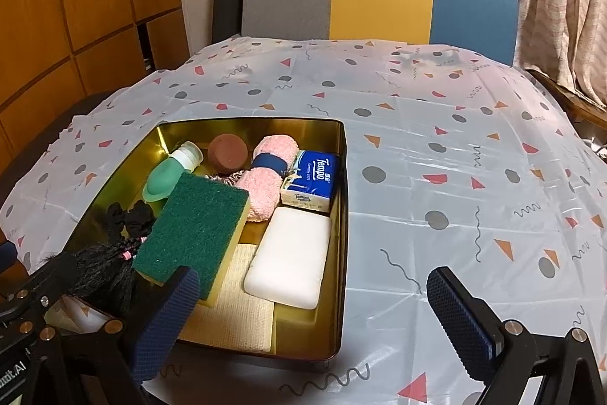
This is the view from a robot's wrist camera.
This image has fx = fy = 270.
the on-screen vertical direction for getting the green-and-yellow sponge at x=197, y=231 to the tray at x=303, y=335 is down
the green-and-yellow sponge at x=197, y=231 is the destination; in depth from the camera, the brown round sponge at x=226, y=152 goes closer
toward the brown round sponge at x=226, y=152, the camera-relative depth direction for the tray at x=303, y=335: farther
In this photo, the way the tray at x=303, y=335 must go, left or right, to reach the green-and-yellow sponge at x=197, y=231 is left.
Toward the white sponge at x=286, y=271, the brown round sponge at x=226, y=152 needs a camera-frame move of 75 millimetres right, 104 millimetres down and 87 millimetres back.
